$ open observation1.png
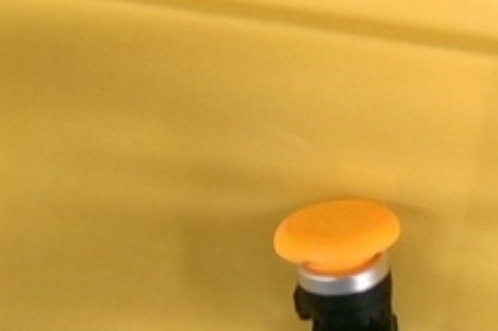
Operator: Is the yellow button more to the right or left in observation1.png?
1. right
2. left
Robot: 1.
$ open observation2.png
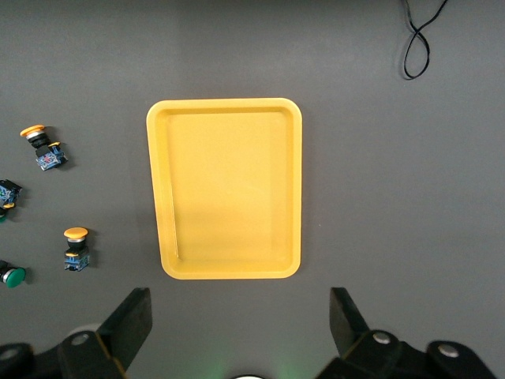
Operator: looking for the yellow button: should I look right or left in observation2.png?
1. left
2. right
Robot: 1.
